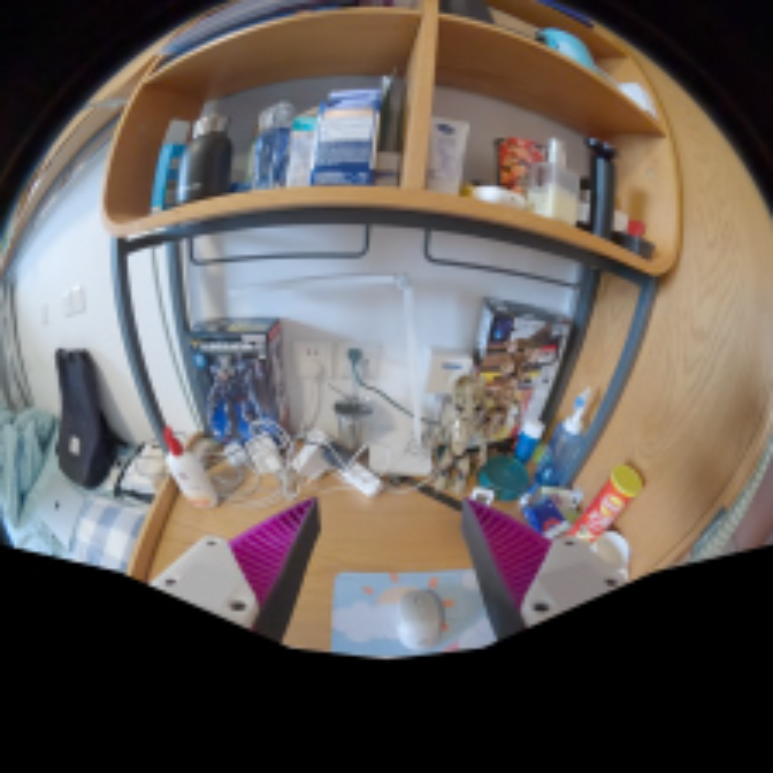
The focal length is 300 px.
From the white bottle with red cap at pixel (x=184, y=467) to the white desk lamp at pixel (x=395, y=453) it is 453 millimeters.
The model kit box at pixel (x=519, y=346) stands 365 millimeters high.
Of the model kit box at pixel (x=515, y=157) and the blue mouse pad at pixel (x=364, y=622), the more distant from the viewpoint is the blue mouse pad.
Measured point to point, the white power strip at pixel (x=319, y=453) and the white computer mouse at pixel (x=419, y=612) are 356 millimeters apart.
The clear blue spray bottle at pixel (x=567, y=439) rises 251 millimeters from the table.
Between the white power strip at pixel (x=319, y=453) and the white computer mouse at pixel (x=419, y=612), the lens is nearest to the white computer mouse.
